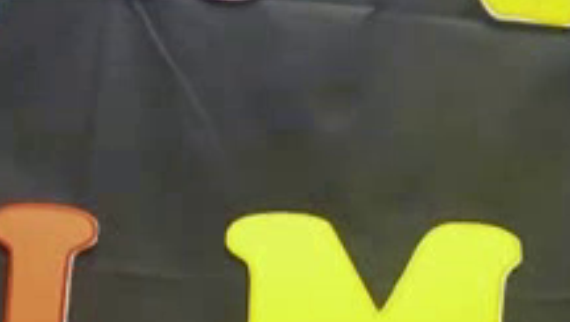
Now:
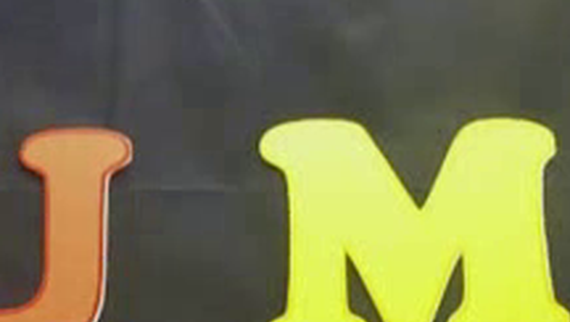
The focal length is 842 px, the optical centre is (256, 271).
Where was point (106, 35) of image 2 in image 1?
[83, 110]
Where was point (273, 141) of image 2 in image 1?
[239, 231]
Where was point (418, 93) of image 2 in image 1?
[389, 191]
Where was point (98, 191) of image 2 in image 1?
[63, 268]
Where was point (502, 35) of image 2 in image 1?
[480, 136]
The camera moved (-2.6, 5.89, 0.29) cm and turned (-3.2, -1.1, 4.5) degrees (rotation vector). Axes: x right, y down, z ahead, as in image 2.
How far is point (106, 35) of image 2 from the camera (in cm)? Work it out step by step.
In image 1: (83, 110)
Lens distortion: too large to triangulate
Depth by eye: about 91.2 cm
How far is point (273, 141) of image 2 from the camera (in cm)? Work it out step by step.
In image 1: (239, 231)
Lens distortion: too large to triangulate
Depth by eye: about 90.1 cm
